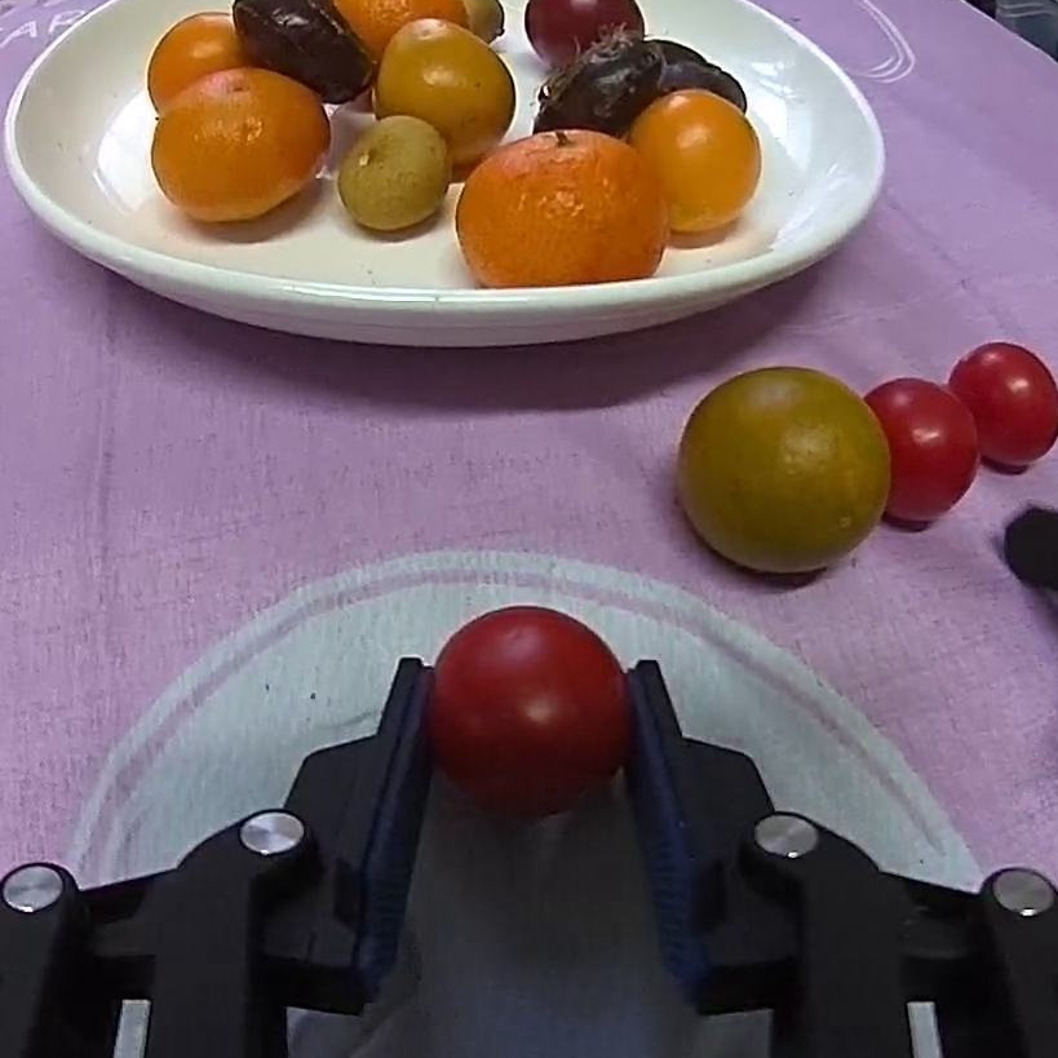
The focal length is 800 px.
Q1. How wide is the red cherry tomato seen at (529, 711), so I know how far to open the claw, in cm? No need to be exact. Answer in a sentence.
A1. Edge to edge, the red cherry tomato seen at (529, 711) spans 3 centimeters.

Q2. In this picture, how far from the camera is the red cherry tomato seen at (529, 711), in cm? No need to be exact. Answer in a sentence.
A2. The range from the camera to the red cherry tomato seen at (529, 711) is 10 centimeters.

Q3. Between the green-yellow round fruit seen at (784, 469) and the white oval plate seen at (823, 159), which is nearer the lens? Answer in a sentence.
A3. Of the white oval plate seen at (823, 159) and the green-yellow round fruit seen at (784, 469), the camera is closer to the green-yellow round fruit.

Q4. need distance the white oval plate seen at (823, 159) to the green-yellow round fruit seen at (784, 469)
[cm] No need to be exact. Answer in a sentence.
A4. In the real scene, the white oval plate seen at (823, 159) and the green-yellow round fruit seen at (784, 469) are separated by 13 centimeters, point to point.

